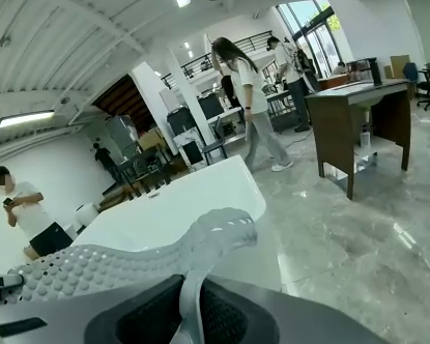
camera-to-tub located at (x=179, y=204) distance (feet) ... 3
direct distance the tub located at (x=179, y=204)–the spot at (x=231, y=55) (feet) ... 5
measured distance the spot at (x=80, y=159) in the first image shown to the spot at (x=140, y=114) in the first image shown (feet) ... 7
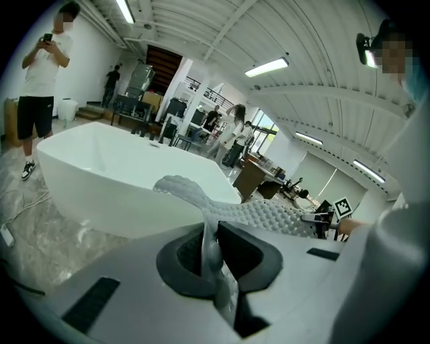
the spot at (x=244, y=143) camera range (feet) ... 10
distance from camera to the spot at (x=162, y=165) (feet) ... 2
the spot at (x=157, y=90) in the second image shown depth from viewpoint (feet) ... 10
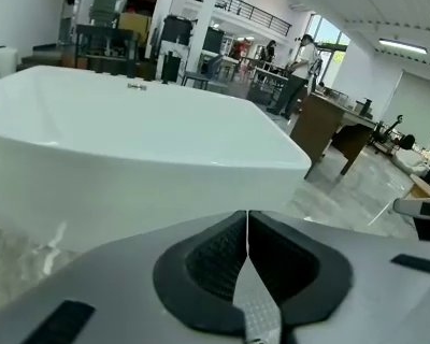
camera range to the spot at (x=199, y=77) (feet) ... 7
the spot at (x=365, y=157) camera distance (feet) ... 8
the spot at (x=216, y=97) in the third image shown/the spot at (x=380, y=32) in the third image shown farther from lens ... spot at (x=380, y=32) in the third image shown
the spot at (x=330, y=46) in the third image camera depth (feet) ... 11
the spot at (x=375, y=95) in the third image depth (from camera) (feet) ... 10
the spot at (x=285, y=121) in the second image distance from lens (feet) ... 12
